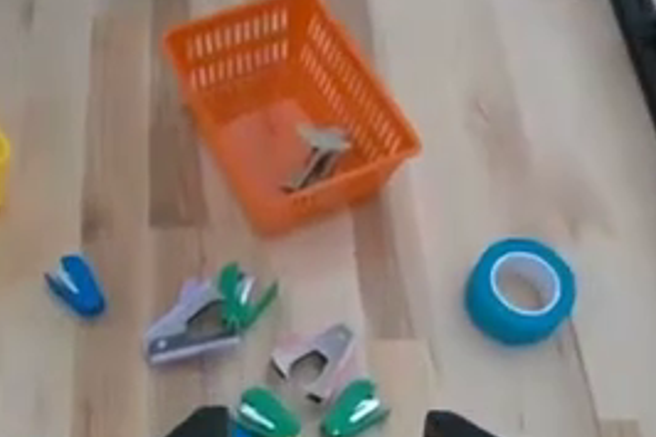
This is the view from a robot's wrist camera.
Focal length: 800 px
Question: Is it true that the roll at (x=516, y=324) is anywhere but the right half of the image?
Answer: no

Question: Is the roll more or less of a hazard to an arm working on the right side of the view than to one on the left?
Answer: more

